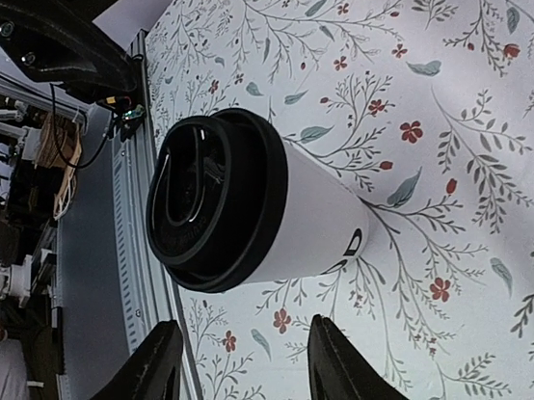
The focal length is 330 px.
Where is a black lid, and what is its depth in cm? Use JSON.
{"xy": [216, 201], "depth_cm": 13.1}
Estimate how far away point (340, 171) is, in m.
0.236
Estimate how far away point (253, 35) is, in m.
0.367
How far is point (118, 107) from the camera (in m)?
0.575
